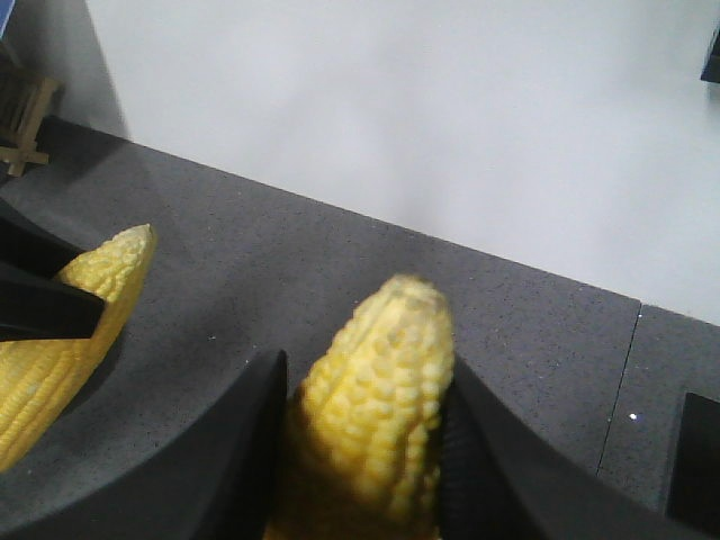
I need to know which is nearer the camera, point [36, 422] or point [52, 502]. point [36, 422]
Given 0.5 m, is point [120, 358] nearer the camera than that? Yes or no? no
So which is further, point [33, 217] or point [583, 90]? point [33, 217]
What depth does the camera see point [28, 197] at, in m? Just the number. 0.870
